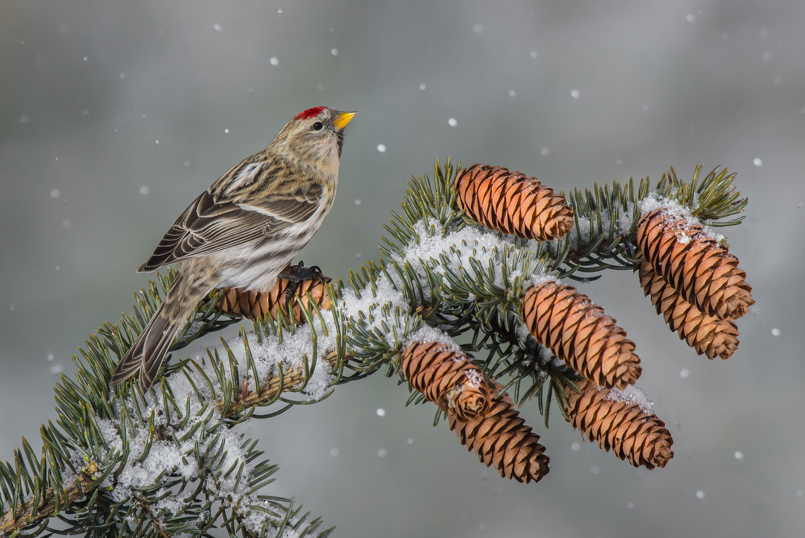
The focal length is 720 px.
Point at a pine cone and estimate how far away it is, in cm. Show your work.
Location: (513, 202)
Endpoints: (455, 181), (572, 226)
Apparent size = √((572 - 455)² + (226 - 181)²) = 125 px
Real size ≈ 4.6 cm
Depth = focal length · real size / apparent size = 720 · 4.6 / 125 = 26.5 cm
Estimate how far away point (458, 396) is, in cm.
22.4
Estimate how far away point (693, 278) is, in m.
0.245
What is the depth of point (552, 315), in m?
0.232
